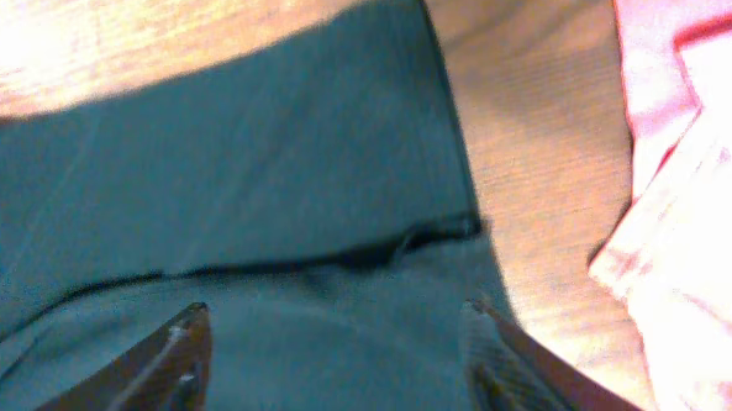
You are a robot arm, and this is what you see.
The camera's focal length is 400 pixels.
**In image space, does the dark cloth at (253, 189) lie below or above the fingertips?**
Above.

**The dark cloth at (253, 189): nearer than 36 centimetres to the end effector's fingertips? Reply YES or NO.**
YES

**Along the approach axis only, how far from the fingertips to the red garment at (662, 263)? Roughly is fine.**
0.09 metres forward.

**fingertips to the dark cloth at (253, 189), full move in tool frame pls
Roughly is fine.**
0.05 metres left, then 0.04 metres down, then 0.16 metres forward.

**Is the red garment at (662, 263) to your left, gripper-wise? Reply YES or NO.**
NO

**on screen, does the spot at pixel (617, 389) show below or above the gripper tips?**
Below.

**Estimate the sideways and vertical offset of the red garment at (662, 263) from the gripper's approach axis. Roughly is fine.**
0.16 metres right, then 0.04 metres down.

